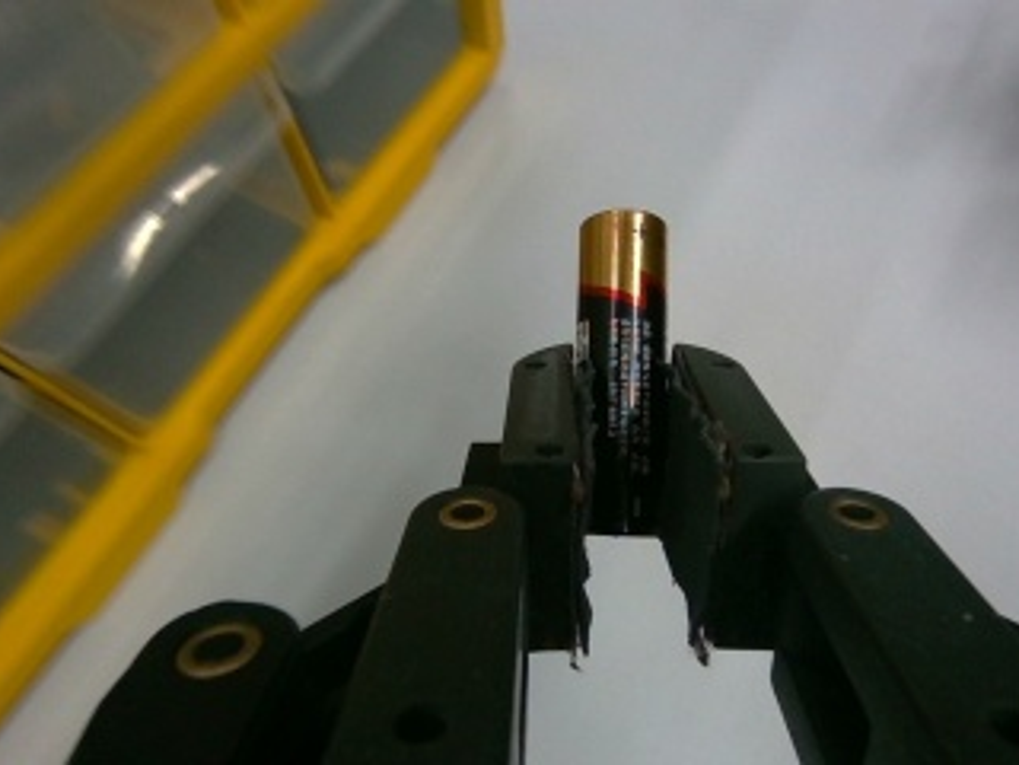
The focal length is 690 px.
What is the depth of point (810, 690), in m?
0.065
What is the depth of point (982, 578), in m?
0.262
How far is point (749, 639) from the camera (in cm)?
8.0
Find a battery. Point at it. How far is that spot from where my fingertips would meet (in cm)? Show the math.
Where the fingertips would meet: at (616, 429), depth ≈ 11.4 cm
Battery: at (619, 310), depth ≈ 9.1 cm
Forward = object depth - fingertip depth = 9.1 - 11.4 = -2.3 cm
Right of the fingertips ≈ -0.1 cm
Down from the fingertips ≈ -1.7 cm
Total distance = sqrt(forward^2 + right^2 + down^2) = sqrt((-2.3)^2 + (-0.1)^2 + (-1.7)^2) = 2.9 cm
